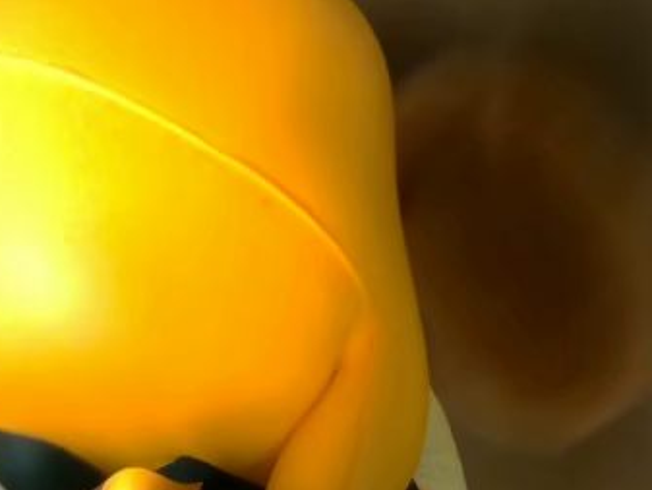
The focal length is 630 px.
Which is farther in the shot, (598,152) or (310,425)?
(598,152)

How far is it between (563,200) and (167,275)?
0.741 ft

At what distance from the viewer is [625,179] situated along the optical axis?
269 millimetres

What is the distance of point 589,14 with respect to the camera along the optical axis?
0.847 feet

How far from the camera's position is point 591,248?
26.8cm

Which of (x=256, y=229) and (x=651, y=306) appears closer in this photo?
(x=256, y=229)

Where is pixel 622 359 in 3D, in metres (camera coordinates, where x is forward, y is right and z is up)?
(0.276, 0.128, -0.049)

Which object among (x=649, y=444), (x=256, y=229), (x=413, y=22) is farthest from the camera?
(x=649, y=444)

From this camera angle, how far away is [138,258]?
7.0cm

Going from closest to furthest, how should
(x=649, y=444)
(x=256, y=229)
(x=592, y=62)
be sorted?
1. (x=256, y=229)
2. (x=592, y=62)
3. (x=649, y=444)

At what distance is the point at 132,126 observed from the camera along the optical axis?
0.068 m

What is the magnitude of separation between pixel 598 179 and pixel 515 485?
132mm

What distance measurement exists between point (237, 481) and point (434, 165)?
18.9 centimetres

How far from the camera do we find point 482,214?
0.254 metres

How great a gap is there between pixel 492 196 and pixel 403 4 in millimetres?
83

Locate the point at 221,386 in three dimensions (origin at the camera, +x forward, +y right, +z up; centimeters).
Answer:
(7.3, -1.2, -1.6)

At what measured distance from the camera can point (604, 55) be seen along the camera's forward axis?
26.1 cm

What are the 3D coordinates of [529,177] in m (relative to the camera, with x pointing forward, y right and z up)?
(0.257, 0.083, 0.028)

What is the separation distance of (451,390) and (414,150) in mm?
97

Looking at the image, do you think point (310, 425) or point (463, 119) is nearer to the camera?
point (310, 425)

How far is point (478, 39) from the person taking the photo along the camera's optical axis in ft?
0.810

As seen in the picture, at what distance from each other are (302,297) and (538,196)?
0.207 metres

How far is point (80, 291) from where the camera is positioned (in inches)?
2.74
